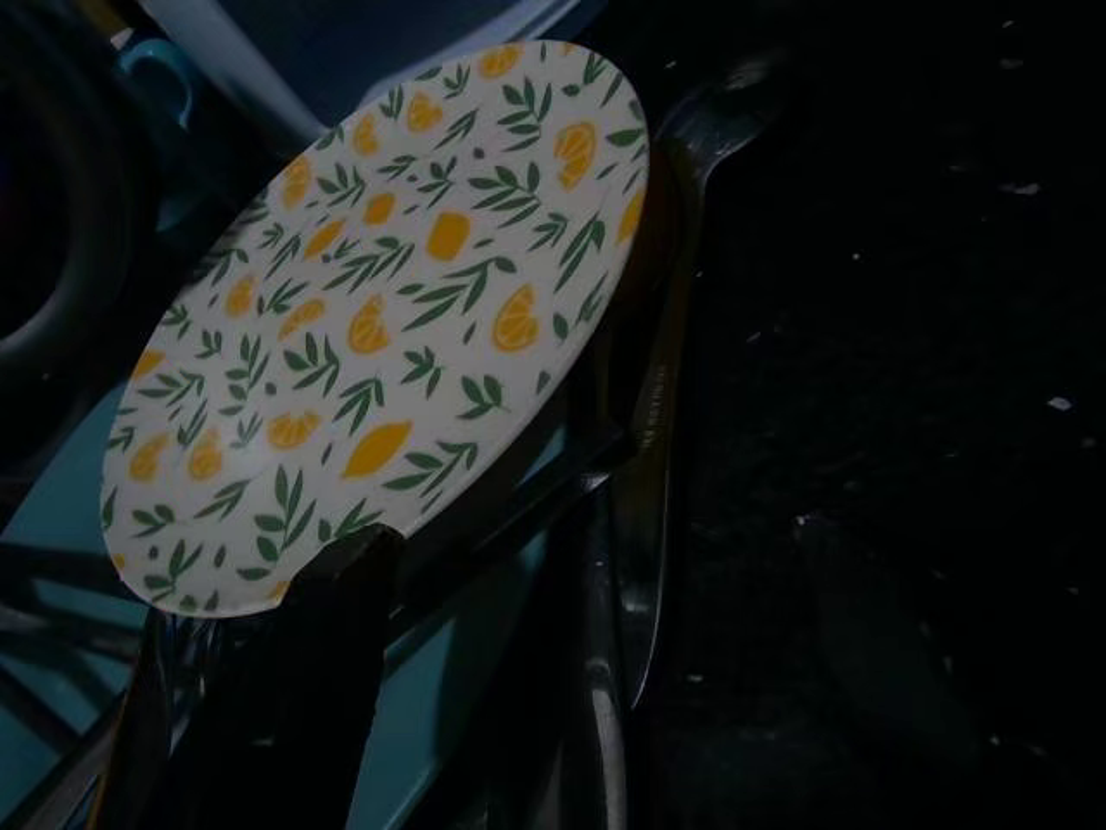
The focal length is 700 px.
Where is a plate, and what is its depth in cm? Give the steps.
Location: (398, 303)
Edges: (134, 588), (616, 68)
Size in the image = √((616 − 134)² + (588 − 68)²) = 709 px
Actual size ≈ 19.6 cm
Distance from the camera = focal length × actual size ÷ size in the image = 700 × 19.6 ÷ 709 = 19.4 cm
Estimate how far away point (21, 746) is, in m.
0.188
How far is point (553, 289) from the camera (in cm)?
17.1
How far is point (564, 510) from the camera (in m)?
0.152
